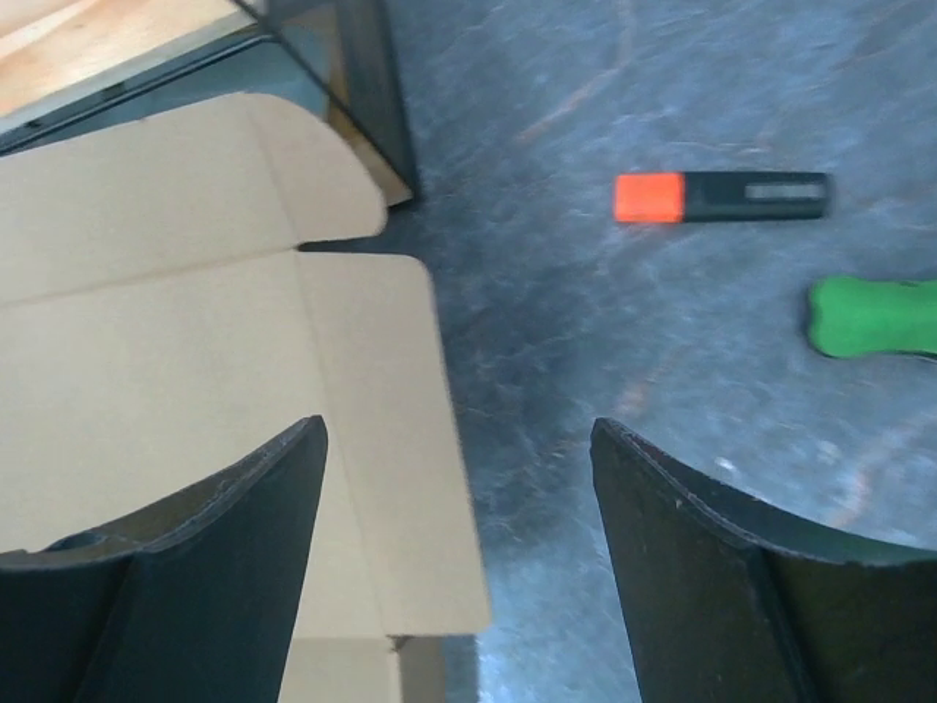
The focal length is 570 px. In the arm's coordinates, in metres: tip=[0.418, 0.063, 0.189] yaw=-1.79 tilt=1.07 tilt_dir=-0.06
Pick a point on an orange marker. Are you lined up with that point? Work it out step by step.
Orange marker: at (691, 196)
Where the gripper would land if lowered straight down: (555, 446)
Offset right in the image: about 0.079 m
Offset up in the image: about 0.126 m
Image right, in the arm's axes = (cos(yaw), sin(yaw)) = (cos(-1.79), sin(-1.79)) = (-0.217, -0.976)
Image up, in the arm's axes = (-sin(yaw), cos(yaw)) = (0.976, -0.217)
Move = offset right * image right + offset up * image up = 0.079 * (-0.217, -0.976) + 0.126 * (0.976, -0.217) = (0.106, -0.104) m
Target = tip + move = (0.418, 0.063) + (0.106, -0.104) = (0.524, -0.041) m
Length of the move = sqrt(0.106^2 + (-0.104)^2) = 0.148 m
Lined up (within 0.02 m)? 0.148 >= 0.02, so no
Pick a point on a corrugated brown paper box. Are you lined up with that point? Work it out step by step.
Corrugated brown paper box: at (170, 336)
Where the gripper would land if lowered straight down: (555, 446)
Offset right in the image: about -0.149 m
Offset up in the image: about 0.048 m
Image right, in the arm's axes = (cos(yaw), sin(yaw)) = (cos(-1.79), sin(-1.79)) = (-0.217, -0.976)
Image up, in the arm's axes = (-sin(yaw), cos(yaw)) = (0.976, -0.217)
Move = offset right * image right + offset up * image up = -0.149 * (-0.217, -0.976) + 0.048 * (0.976, -0.217) = (0.079, 0.135) m
Target = tip + move = (0.418, 0.063) + (0.079, 0.135) = (0.497, 0.198) m
Length of the move = sqrt(0.079^2 + 0.135^2) = 0.156 m
Lined up (within 0.02 m)? 0.156 >= 0.02, so no
